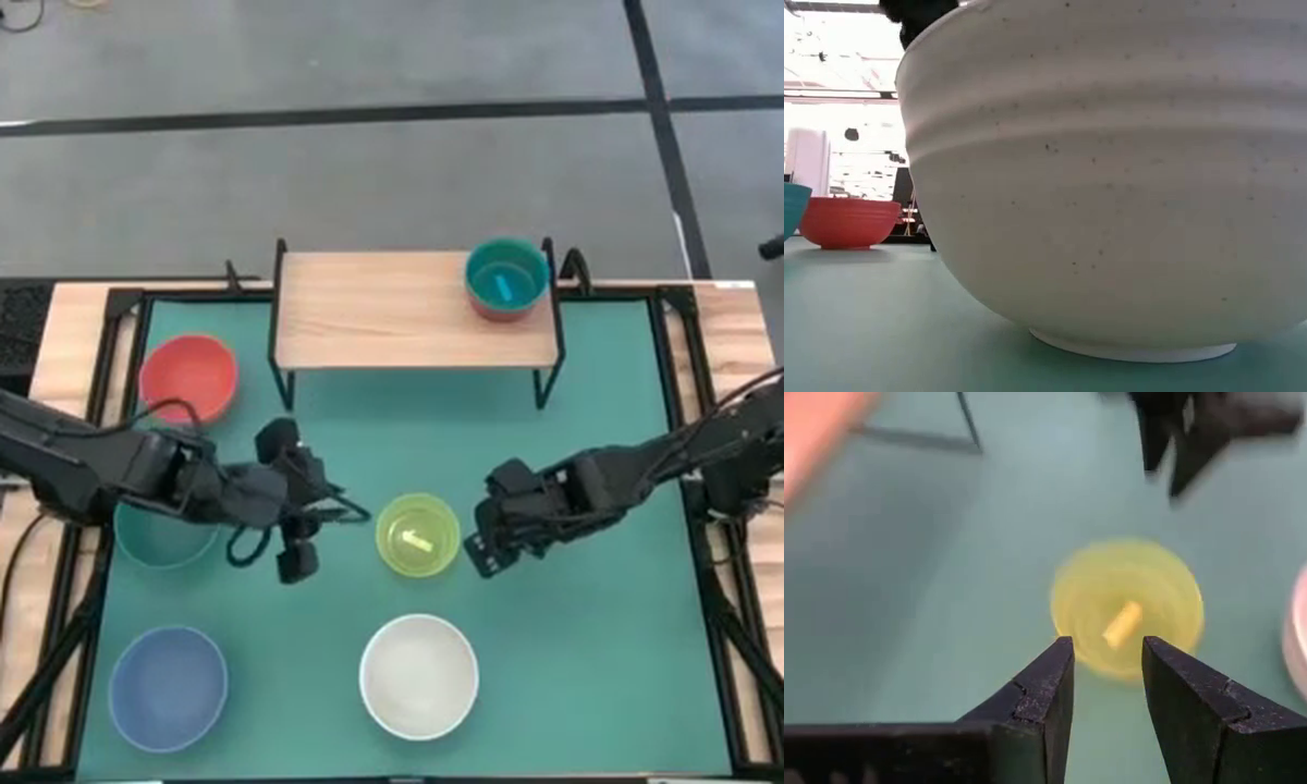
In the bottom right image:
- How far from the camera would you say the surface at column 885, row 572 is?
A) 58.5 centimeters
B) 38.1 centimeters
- B
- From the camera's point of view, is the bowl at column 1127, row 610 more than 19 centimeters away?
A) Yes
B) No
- A
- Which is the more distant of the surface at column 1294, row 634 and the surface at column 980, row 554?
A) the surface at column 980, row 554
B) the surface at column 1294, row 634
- A
